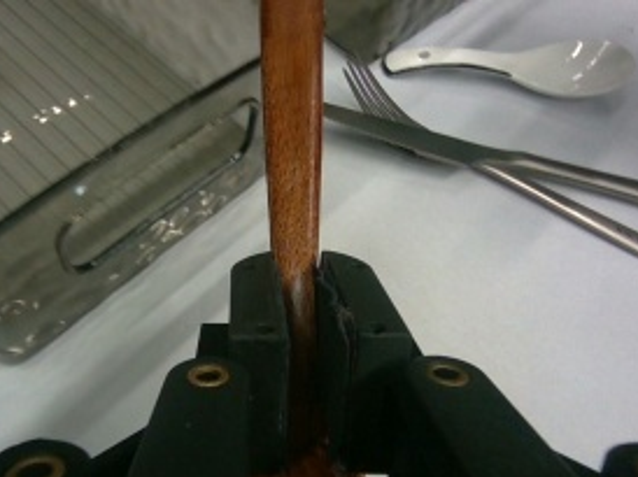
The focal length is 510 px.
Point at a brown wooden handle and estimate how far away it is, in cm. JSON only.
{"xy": [292, 129], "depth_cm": 9.5}
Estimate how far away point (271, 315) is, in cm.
8.2
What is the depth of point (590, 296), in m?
0.230
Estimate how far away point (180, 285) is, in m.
0.205
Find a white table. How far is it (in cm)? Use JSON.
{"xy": [511, 338], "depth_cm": 21.5}
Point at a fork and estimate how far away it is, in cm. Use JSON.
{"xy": [548, 205], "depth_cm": 24.7}
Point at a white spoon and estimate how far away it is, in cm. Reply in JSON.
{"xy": [536, 66], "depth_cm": 28.3}
